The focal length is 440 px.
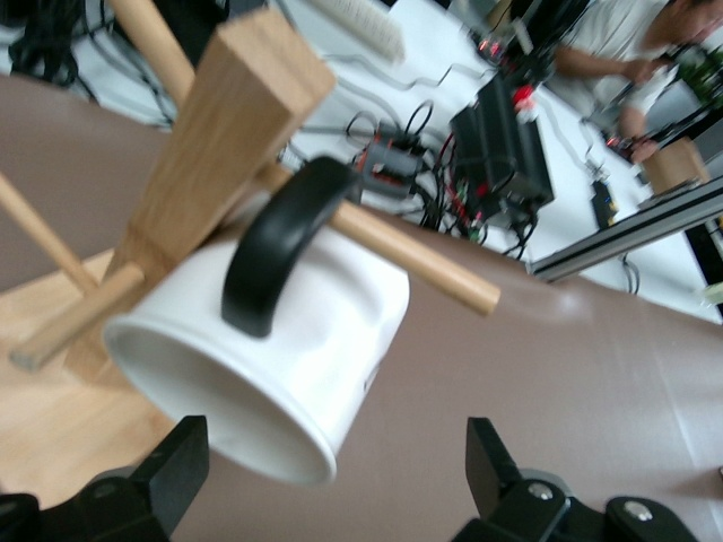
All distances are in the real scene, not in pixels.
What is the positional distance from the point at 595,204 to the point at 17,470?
4.374 ft

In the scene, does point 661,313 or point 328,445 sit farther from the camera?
point 661,313

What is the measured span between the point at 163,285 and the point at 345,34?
783 millimetres

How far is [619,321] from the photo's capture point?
101.7 centimetres

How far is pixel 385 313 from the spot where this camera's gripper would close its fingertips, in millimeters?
51

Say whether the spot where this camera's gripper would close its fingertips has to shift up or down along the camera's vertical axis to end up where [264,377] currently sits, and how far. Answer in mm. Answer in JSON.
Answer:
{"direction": "up", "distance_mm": 33}

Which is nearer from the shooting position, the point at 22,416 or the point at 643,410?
the point at 22,416

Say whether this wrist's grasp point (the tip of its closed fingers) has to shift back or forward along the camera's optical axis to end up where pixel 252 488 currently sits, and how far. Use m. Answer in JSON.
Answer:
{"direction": "forward", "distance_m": 0.227}

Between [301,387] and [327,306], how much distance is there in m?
0.030

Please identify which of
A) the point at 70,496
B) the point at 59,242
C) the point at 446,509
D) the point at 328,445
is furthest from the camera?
the point at 446,509

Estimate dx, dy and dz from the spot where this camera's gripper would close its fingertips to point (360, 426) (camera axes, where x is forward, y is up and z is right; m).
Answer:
(0.321, -0.105, 0.006)

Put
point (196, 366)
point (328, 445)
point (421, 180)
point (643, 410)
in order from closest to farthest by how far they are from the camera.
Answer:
point (328, 445)
point (196, 366)
point (421, 180)
point (643, 410)

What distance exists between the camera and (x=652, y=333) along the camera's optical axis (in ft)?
3.631

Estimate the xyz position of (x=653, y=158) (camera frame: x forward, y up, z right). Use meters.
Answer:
(1.632, 0.441, 1.085)

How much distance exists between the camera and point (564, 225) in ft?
3.433

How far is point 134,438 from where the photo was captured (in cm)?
34.5

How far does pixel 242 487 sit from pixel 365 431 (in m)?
0.149

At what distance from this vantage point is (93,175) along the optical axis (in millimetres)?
415

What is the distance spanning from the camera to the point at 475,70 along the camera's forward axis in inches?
43.07

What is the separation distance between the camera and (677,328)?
1.232 meters

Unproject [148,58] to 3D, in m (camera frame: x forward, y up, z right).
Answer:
(0.130, 0.065, -0.065)

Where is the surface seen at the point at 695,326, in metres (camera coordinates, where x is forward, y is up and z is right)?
(1.334, -0.157, 1.016)

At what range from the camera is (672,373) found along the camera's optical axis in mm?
1088

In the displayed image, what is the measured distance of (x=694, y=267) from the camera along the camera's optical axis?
5.291ft

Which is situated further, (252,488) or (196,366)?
(252,488)

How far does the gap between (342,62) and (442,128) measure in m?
0.238

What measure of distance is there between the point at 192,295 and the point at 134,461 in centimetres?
27.7
